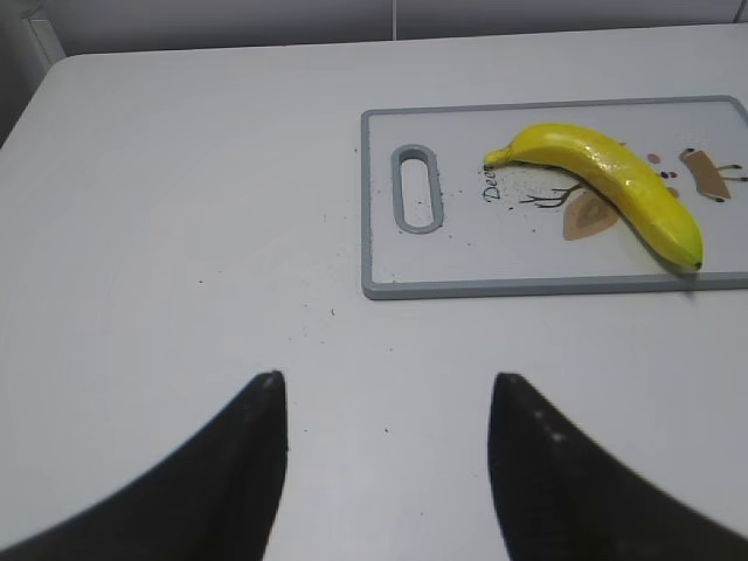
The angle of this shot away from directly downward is 38°.
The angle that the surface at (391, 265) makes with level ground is 1°.
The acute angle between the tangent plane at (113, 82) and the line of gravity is 90°.
